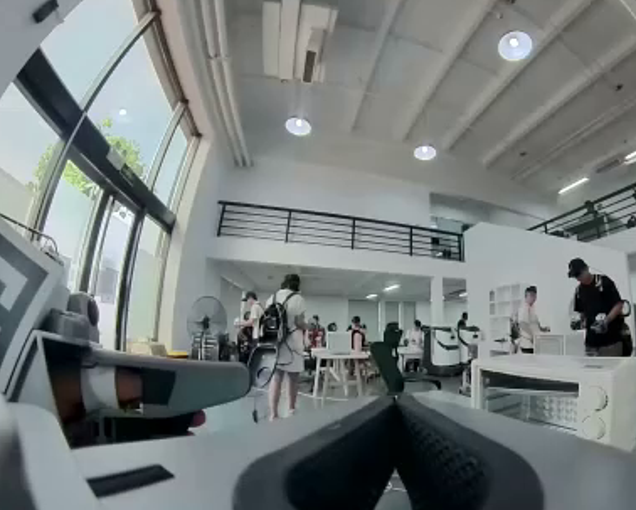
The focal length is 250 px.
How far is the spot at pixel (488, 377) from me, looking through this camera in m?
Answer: 0.59 m.
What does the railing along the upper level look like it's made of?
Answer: It looks like it's made of black-painted metal.
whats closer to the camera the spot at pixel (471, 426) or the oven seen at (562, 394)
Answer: The spot at pixel (471, 426).
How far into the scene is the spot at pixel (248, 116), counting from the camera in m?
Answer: 5.47 m.
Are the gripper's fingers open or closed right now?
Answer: Closed, tips together
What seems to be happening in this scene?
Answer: The gripper isn't clearly handling anything, while people stand and work around a large open room.
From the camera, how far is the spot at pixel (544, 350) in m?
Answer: 1.54 m.
